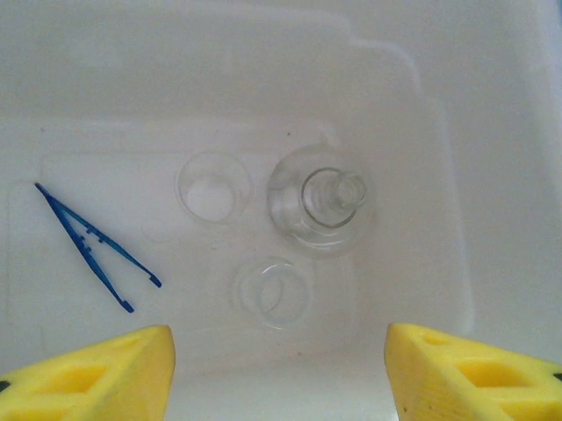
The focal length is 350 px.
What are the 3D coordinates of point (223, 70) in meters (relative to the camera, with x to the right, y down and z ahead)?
(-0.032, -0.086, 0.209)

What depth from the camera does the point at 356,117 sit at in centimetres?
25.4

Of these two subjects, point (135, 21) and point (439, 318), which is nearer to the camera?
point (135, 21)

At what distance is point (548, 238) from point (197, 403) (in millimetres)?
234

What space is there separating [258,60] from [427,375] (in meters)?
0.185

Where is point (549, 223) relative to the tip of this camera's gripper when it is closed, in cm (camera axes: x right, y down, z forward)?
(10.8, -3.1, 4.3)

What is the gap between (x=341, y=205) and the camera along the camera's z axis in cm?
21.1

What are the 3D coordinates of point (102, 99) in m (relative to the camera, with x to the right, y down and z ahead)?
(-0.117, -0.076, 0.231)

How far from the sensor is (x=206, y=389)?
24.7 cm

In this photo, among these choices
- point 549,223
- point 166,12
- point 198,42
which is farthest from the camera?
point 198,42

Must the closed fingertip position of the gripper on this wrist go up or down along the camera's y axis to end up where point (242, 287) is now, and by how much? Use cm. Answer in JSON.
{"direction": "down", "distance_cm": 2.2}

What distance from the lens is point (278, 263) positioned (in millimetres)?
272

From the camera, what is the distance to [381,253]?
9.55 inches

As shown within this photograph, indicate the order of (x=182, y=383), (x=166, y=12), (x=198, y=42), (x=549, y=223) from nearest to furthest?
1. (x=549, y=223)
2. (x=166, y=12)
3. (x=198, y=42)
4. (x=182, y=383)

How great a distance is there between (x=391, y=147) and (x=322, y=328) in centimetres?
14.9

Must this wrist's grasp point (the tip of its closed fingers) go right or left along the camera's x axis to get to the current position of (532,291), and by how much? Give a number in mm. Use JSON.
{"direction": "right", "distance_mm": 108}

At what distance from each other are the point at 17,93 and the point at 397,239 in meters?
0.260

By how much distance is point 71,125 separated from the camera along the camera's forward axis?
0.803 feet

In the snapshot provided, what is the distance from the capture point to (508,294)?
0.154 metres

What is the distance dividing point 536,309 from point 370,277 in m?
0.123

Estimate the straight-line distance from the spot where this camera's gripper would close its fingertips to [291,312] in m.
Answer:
0.183

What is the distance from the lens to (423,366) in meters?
0.070

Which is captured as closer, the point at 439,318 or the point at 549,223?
the point at 549,223

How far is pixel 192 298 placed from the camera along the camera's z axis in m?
0.253

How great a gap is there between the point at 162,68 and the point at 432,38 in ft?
0.493

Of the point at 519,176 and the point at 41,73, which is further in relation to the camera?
the point at 41,73

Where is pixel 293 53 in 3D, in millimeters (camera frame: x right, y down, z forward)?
(10, -91, 198)
